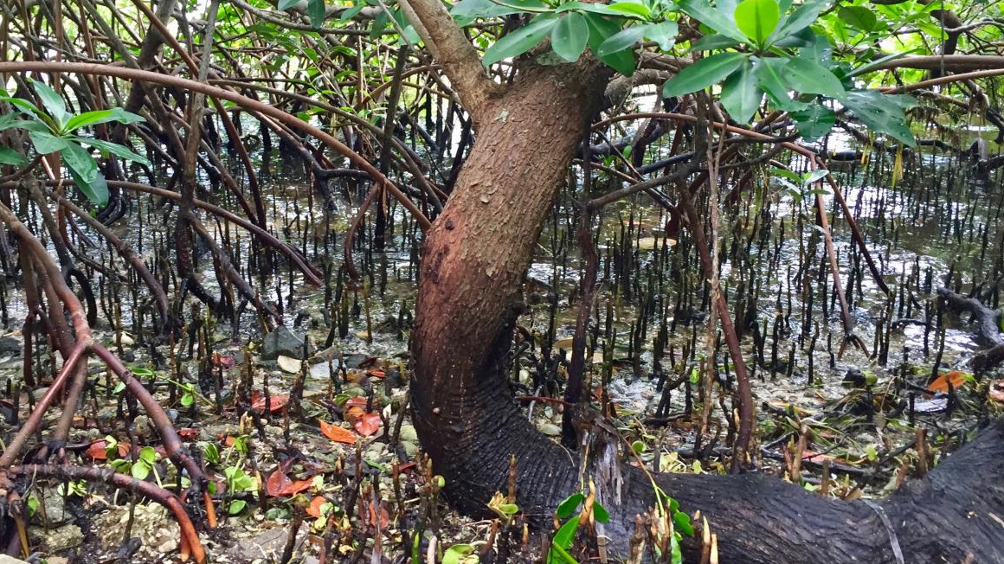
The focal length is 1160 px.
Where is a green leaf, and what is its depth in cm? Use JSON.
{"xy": [704, 73], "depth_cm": 121.9}
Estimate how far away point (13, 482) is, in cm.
145.2
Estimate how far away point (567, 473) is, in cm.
156.3
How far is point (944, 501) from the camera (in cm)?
136.5
